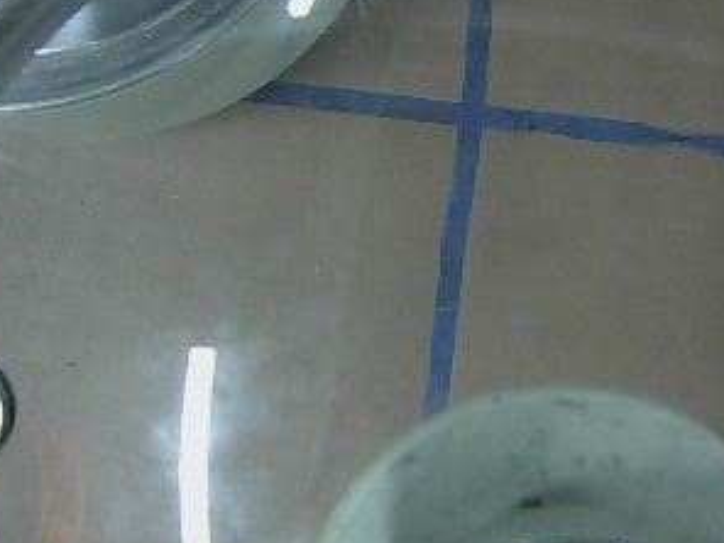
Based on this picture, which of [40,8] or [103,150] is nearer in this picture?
[40,8]

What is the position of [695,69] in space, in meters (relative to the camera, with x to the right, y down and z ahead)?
(0.142, -0.086, 0.472)

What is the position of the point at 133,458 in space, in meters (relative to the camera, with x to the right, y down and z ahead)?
(-0.095, 0.079, 0.492)

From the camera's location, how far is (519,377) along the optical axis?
1.608 feet

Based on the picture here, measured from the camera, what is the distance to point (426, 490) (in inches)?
5.86

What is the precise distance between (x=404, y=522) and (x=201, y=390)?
14.00 inches

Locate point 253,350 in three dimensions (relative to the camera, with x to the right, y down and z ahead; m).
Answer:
(-0.046, 0.034, 0.496)

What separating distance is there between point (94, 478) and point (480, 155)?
21.1cm

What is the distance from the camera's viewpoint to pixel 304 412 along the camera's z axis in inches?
19.56

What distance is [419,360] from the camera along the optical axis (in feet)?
1.62

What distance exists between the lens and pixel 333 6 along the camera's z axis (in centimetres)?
43.0

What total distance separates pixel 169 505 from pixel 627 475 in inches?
14.71

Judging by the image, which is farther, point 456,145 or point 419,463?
point 456,145

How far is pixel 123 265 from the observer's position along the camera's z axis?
0.50 meters

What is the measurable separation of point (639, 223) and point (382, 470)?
35.1cm

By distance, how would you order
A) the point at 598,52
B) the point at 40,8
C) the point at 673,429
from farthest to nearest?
the point at 598,52, the point at 40,8, the point at 673,429

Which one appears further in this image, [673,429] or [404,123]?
[404,123]

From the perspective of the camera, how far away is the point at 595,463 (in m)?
0.14

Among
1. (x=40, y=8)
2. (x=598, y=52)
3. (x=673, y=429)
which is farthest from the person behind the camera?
(x=598, y=52)

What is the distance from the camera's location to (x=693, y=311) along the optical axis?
0.48 metres

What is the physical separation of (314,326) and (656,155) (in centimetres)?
16.4

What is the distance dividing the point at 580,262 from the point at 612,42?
0.10 m

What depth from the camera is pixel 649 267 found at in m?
0.48
